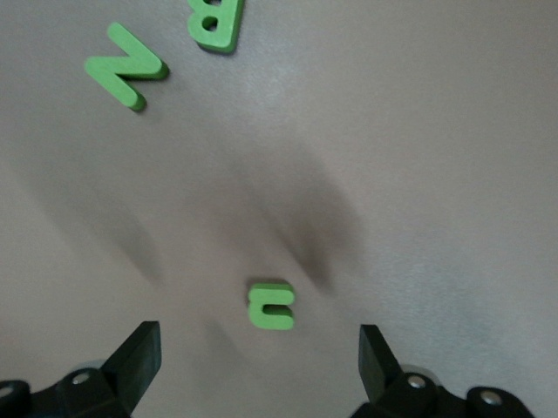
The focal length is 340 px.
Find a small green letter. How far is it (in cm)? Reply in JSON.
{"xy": [271, 305], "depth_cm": 18.9}
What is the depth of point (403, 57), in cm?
16.3
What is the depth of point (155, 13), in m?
0.167
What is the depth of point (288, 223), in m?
0.180
